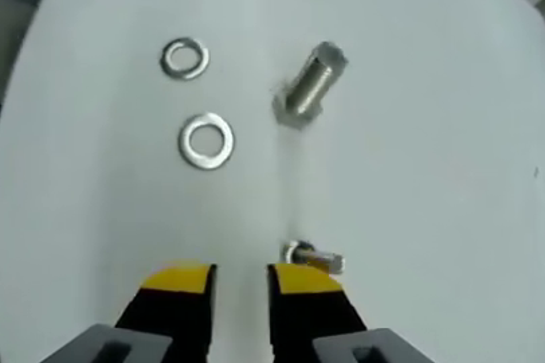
Q1. To pick up the small washer at [208, 162], how wide is it across? Use inches.
A1. I'd put it at 1.3 inches.

